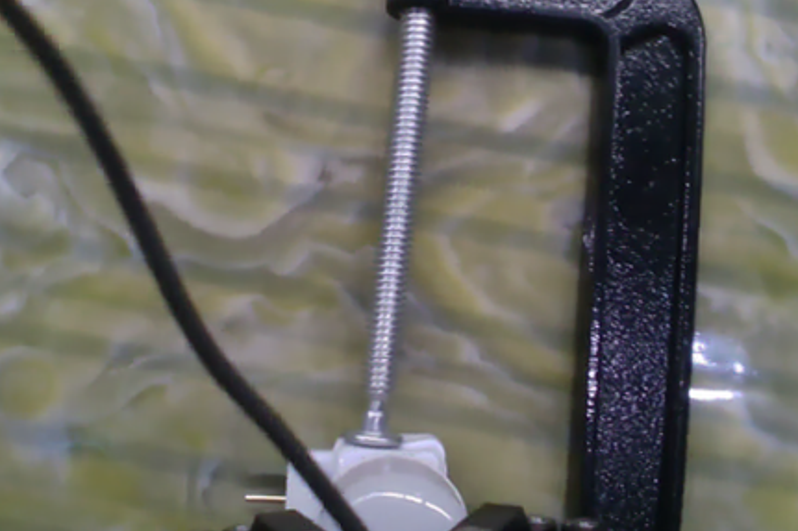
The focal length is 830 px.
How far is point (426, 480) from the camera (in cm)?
22.0
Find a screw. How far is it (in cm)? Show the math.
Position in the image: (419, 28)
Edge pixels: (373, 444), (411, 9)
Apparent size = √((411 − 373)² + (444 − 9)²) = 437 px
Physical size ≈ 17.3 cm
Depth = focal length × physical size ÷ apparent size = 830 × 17.3 ÷ 437 = 32.9 cm
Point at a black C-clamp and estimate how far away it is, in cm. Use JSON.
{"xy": [619, 4], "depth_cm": 34.4}
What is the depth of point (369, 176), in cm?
35.4
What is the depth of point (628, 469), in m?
0.34
